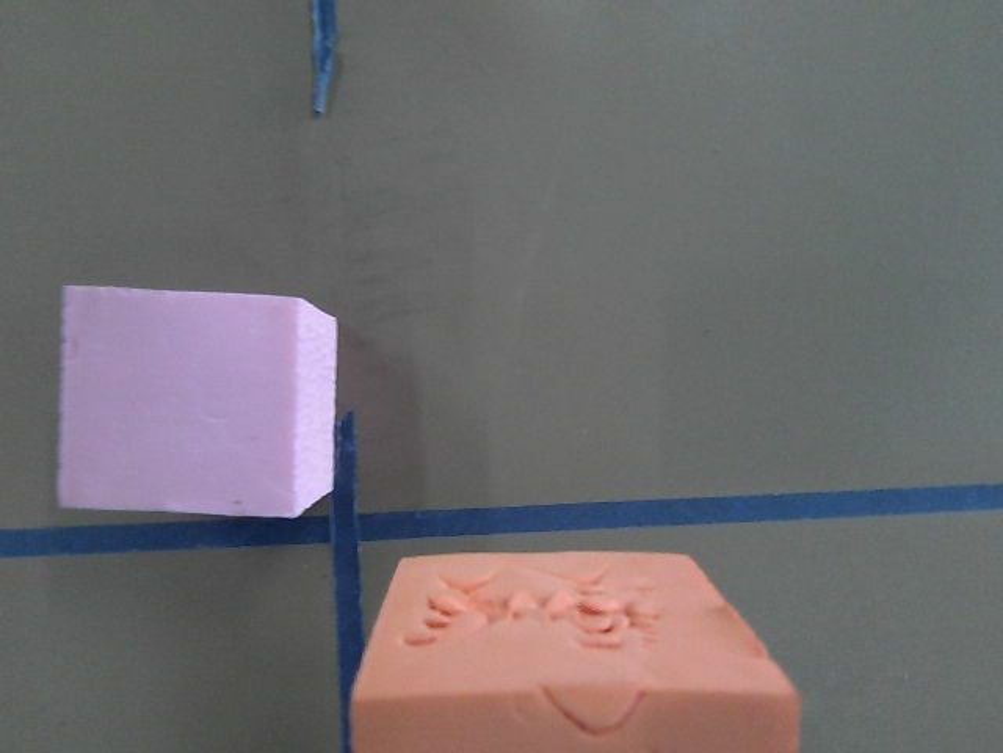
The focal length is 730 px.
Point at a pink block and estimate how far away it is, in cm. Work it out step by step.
Position in the image: (196, 400)
Opposite edges: (62, 396), (333, 409)
Size in pixels = sqrt((333 - 62)**2 + (409 - 396)**2) = 271 px
Real size ~ 7.5 cm
Distance from the camera = focal length * real size / size in pixels = 730 * 7.5 / 271 = 20.2 cm
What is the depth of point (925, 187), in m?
0.26
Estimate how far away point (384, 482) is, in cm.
24.7
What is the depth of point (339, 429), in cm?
24.5
